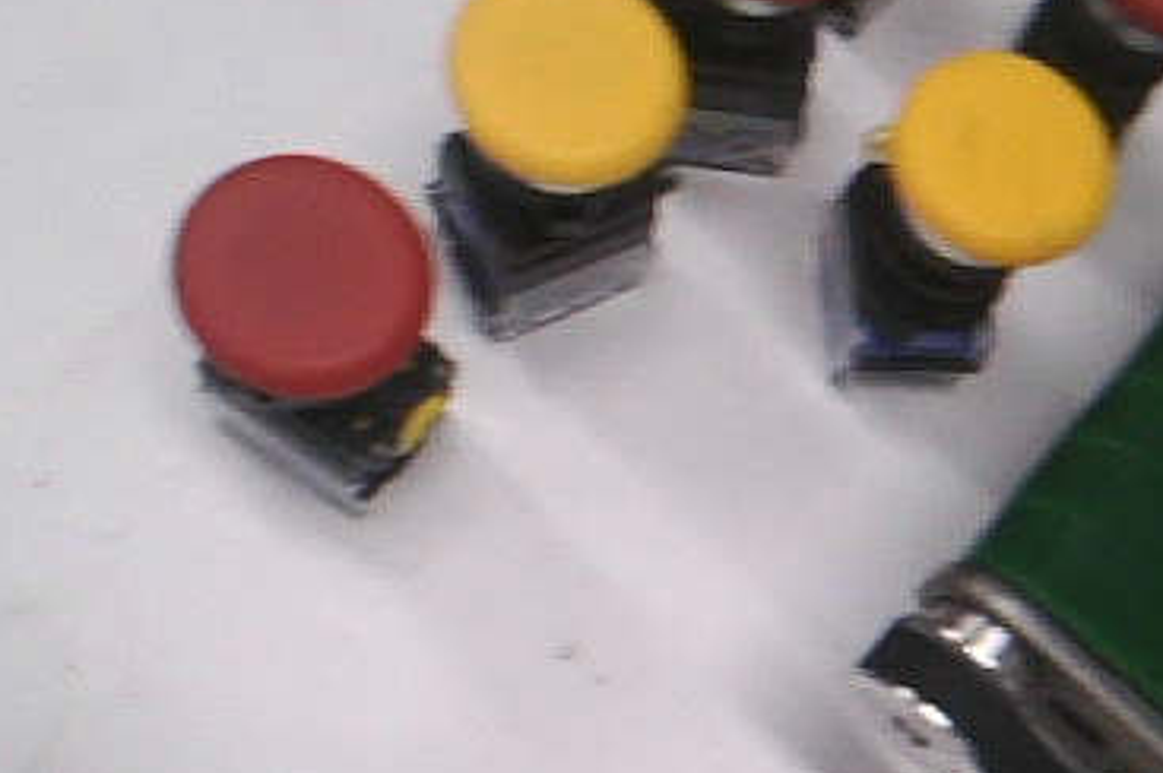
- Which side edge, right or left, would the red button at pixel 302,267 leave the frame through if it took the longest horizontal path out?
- right
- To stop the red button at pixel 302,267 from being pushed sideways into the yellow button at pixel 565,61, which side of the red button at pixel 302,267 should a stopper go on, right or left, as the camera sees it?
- right
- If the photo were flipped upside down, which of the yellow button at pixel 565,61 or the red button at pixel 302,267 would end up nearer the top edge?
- the red button
